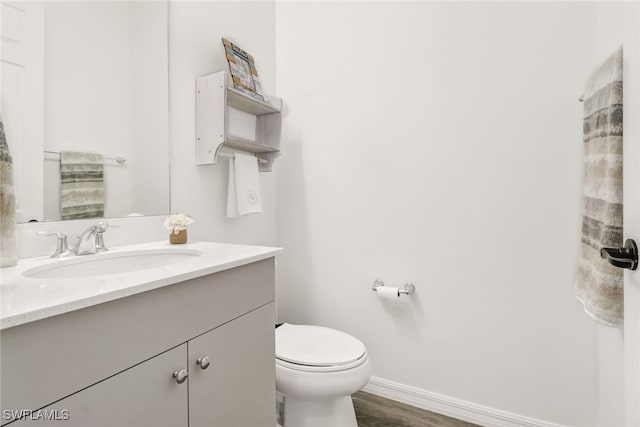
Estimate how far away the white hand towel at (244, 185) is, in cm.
155.9
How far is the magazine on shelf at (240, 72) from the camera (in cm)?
153.0
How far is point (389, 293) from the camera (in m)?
1.605
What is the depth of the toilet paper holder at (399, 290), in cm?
160.6
